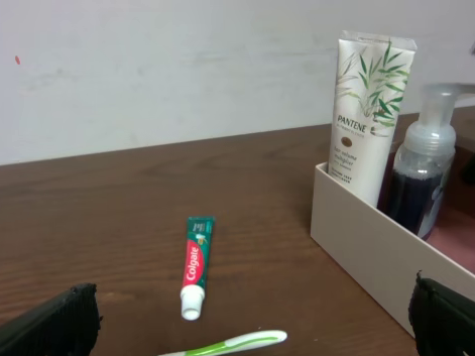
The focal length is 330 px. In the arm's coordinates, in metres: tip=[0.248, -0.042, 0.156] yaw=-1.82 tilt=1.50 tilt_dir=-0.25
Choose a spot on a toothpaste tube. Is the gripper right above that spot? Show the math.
Toothpaste tube: at (199, 223)
Going straight down, the gripper lands: below the picture
Gap right in the picture ≈ -0.060 m
Gap up in the picture ≈ 0.243 m
Picture right, in the arm's axes = (cos(yaw), sin(yaw)) = (cos(-1.82), sin(-1.82)) = (-0.247, -0.969)
Picture up, in the arm's axes = (-sin(yaw), cos(yaw)) = (0.969, -0.247)
Move = gap right × picture right + gap up × picture up = -0.060 × (-0.247, -0.969) + 0.243 × (0.969, -0.247) = (0.250, -0.002) m
Target = tip + move = (0.248, -0.042) + (0.250, -0.002) = (0.498, -0.044) m
Length of the move = √(0.250² + (-0.002)²) = 0.250 m
Lined up (within 0.02 m)? 0.250 ≥ 0.02, so no
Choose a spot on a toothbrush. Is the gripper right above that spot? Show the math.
Toothbrush: at (257, 339)
Going straight down, the gripper lands: below the picture
Gap right in the picture ≈ 0.005 m
Gap up in the picture ≈ 0.096 m
Picture right, in the arm's axes = (cos(yaw), sin(yaw)) = (cos(-1.82), sin(-1.82)) = (-0.247, -0.969)
Picture up, in the arm's axes = (-sin(yaw), cos(yaw)) = (0.969, -0.247)
Move = gap right × picture right + gap up × picture up = 0.005 × (-0.247, -0.969) + 0.096 × (0.969, -0.247) = (0.092, -0.029) m
Target = tip + move = (0.248, -0.042) + (0.092, -0.029) = (0.340, -0.071) m
Length of the move = √(0.092² + (-0.029)²) = 0.096 m
Lined up (within 0.02 m)? 0.096 ≥ 0.02, so no
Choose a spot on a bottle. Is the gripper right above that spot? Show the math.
Bottle: at (428, 150)
Going straight down, the gripper lands: below the picture
Gap right in the picture ≈ 0.165 m
Gap up in the picture ≈ 0.208 m
Picture right, in the arm's axes = (cos(yaw), sin(yaw)) = (cos(-1.82), sin(-1.82)) = (-0.247, -0.969)
Picture up, in the arm's axes = (-sin(yaw), cos(yaw)) = (0.969, -0.247)
Move = gap right × picture right + gap up × picture up = 0.165 × (-0.247, -0.969) + 0.208 × (0.969, -0.247) = (0.161, -0.211) m
Target = tip + move = (0.248, -0.042) + (0.161, -0.211) = (0.409, -0.253) m
Length of the move = √(0.161² + (-0.211)²) = 0.265 m
Lined up (within 0.02 m)? 0.265 ≥ 0.02, so no
